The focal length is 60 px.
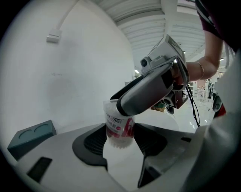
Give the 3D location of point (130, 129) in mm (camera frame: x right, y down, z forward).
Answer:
(15, 49, 76)

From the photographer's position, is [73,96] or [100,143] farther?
[73,96]

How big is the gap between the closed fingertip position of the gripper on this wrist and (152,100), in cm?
7.9

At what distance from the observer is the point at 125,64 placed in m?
1.12

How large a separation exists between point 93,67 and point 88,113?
39.3 centimetres

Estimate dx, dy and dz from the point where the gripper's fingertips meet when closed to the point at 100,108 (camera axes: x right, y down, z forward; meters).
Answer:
(-0.192, 0.071, 0.410)

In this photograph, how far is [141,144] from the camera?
0.07 m

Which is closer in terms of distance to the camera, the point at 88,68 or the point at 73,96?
the point at 73,96

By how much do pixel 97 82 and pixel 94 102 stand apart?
183mm

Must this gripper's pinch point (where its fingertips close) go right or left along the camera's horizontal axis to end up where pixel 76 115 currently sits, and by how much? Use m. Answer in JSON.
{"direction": "left", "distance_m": 0.304}

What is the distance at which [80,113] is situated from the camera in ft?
1.13

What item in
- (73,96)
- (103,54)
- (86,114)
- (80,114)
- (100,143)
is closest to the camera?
(100,143)

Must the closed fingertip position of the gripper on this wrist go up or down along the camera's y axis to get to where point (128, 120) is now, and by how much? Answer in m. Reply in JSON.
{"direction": "up", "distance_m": 0.020}

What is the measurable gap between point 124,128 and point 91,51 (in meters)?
0.62

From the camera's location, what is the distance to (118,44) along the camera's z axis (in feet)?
2.86

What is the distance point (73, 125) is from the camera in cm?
27.3

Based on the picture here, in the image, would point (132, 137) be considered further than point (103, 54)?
No

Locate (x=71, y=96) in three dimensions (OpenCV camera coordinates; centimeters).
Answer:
(-31.1, 0.6, 29.9)

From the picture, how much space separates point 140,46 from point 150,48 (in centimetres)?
46.2

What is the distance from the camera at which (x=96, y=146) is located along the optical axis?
0.06 meters

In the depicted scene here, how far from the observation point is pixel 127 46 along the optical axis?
132.9 centimetres

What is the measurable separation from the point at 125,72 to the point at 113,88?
0.58 meters

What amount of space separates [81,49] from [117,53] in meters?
0.66

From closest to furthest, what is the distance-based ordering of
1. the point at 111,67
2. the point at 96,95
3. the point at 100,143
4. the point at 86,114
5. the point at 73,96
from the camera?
the point at 100,143
the point at 73,96
the point at 86,114
the point at 96,95
the point at 111,67

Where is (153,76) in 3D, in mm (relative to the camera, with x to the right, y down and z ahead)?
(33, -19, 51)

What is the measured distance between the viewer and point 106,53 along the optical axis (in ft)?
1.92

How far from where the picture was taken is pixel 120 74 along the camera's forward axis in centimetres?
90.2
